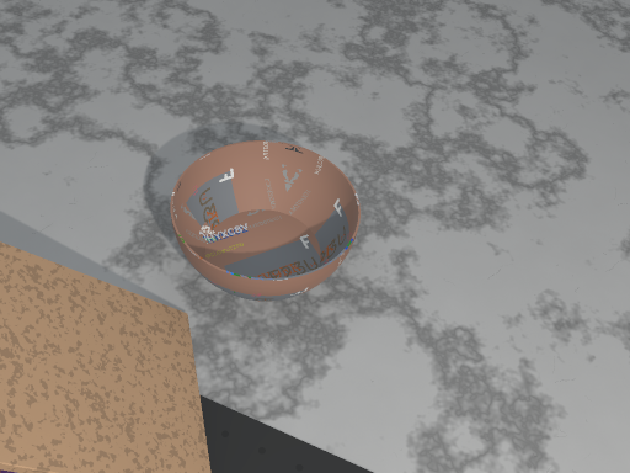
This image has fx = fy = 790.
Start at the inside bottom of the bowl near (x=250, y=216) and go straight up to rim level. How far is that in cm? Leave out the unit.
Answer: 4
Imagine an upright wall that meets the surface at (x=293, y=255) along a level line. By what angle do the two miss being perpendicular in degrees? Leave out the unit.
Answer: 0
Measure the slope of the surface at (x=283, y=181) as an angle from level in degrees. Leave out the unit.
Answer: 63
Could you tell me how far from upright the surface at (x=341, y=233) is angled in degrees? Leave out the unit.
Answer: 26
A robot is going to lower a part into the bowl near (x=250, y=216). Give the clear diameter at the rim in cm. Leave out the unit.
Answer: 11
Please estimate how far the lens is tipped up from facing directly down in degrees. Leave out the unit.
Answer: 41
